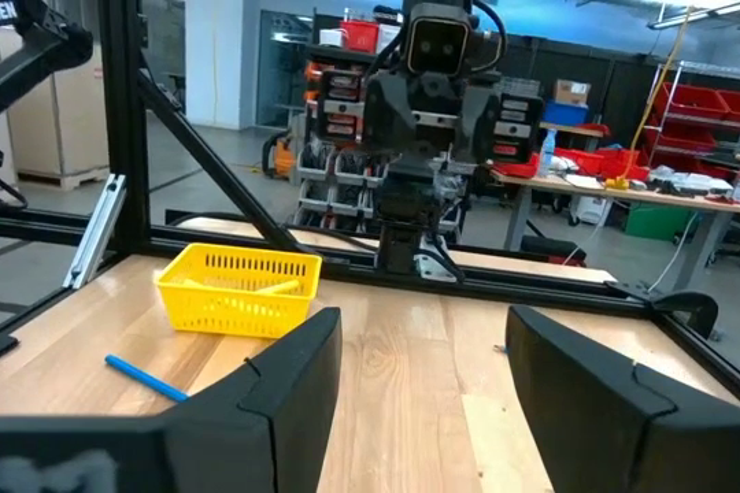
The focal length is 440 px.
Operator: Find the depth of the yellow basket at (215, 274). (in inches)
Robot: 21in or so.
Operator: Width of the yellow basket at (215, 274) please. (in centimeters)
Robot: About 15cm, judging by the image.
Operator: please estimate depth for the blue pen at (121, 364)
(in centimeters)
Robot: 37cm from the camera.
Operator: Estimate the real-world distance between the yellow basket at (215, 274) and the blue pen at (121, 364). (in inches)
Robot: Somewhere around 7in.
